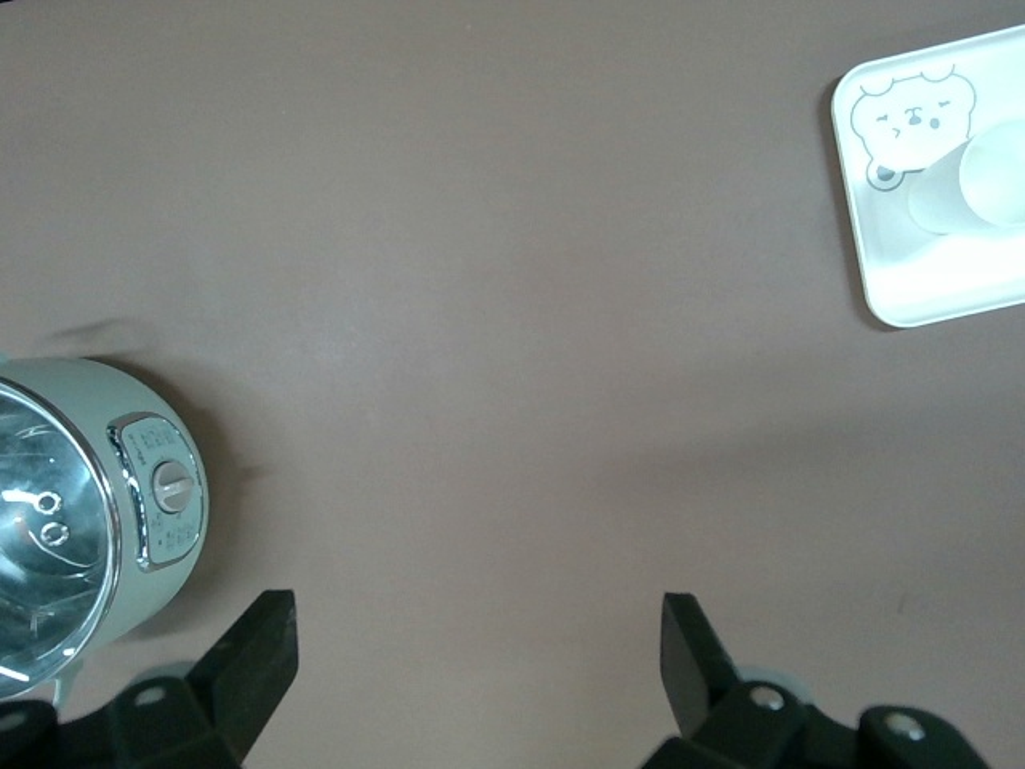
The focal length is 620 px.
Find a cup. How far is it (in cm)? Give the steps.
Position in the image: (969, 191)
Opposite edges: (966, 141), (966, 231)
Size in the image = 231 - 141 = 90 px
Physical size: about 6.6 cm
Distance from the camera = focal length * physical size / size in the image = 620 * 6.6 / 90 = 45.5 cm
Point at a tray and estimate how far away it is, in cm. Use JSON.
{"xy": [905, 108], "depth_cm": 51.4}
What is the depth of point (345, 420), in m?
0.56
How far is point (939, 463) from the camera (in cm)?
53.7
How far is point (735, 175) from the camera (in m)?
0.53
